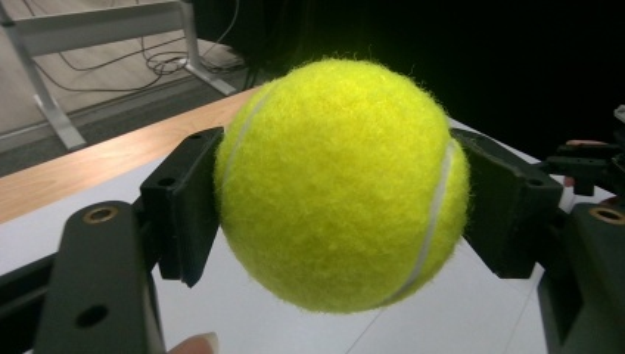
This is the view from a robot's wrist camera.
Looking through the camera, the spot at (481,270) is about 31.6 centimeters away.
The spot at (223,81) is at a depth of 185.1 centimeters.
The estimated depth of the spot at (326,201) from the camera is 7.4 centimeters.
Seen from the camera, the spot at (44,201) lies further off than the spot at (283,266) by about 26.6 centimeters.
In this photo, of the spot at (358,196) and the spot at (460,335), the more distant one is the spot at (460,335).
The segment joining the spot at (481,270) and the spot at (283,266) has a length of 30.2 centimeters.
